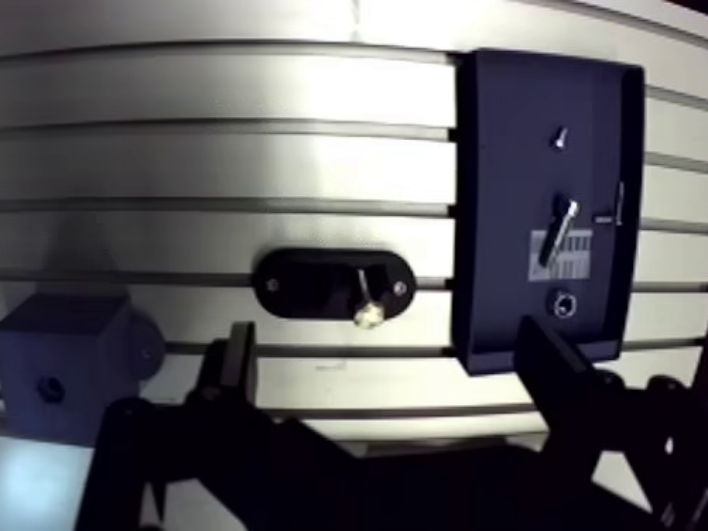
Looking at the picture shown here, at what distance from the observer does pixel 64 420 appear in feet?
0.932

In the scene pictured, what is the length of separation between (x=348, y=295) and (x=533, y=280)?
0.133 m

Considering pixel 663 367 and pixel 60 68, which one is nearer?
pixel 60 68

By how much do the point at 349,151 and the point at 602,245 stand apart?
19.4cm

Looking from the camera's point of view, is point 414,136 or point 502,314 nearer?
point 414,136

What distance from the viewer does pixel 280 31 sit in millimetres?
307

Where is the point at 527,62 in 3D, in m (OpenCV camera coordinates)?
(0.116, -0.131, 0.324)

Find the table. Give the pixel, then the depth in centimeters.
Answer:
(122, 170), 31.8 centimeters

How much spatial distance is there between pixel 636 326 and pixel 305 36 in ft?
1.086

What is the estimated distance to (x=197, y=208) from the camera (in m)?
0.334

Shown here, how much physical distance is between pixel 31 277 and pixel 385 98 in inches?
10.61

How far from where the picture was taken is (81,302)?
320 mm

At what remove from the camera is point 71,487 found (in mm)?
363

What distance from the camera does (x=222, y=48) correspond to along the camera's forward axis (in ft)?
1.022

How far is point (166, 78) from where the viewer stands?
0.306 meters

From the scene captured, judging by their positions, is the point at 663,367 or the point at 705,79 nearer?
the point at 705,79

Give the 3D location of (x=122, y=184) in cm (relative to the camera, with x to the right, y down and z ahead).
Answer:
(-14.6, -5.2, 32.0)

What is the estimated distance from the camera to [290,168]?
1.088ft
